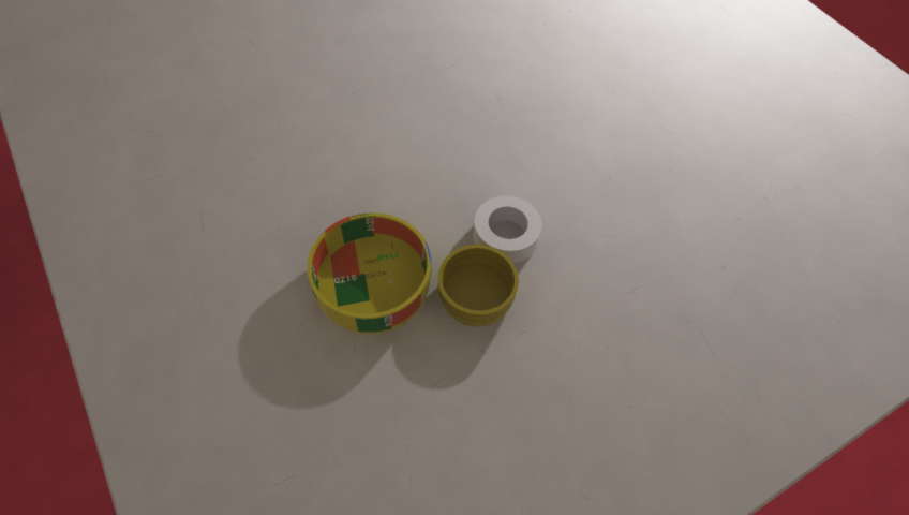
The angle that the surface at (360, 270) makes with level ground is 0 degrees.
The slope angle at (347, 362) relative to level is 0 degrees.
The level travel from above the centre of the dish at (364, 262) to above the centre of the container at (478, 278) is 8.1 centimetres.
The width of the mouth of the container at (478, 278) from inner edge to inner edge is 5.4 centimetres.
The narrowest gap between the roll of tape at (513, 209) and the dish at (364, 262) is 4.4 centimetres.
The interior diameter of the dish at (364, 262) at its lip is 8.5 centimetres.
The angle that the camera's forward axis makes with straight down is 33 degrees.
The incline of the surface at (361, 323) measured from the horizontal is 88 degrees.
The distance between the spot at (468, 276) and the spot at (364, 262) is 8.3 centimetres.
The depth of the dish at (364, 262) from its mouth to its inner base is 2.7 centimetres.
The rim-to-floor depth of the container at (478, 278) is 2.5 centimetres.
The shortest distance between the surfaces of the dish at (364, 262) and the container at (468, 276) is 0.6 centimetres.
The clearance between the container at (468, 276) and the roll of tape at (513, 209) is 0.6 centimetres.
